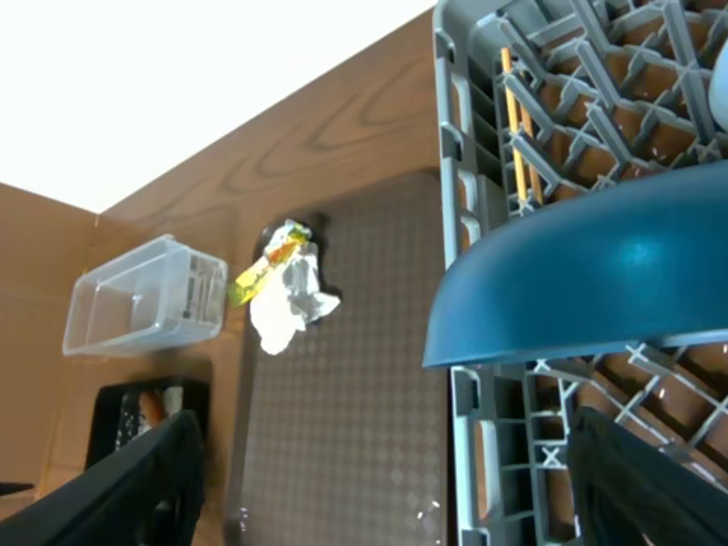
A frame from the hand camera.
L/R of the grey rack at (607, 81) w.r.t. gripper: right
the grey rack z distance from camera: 363 millimeters
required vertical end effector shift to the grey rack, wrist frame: up: 49 millimeters
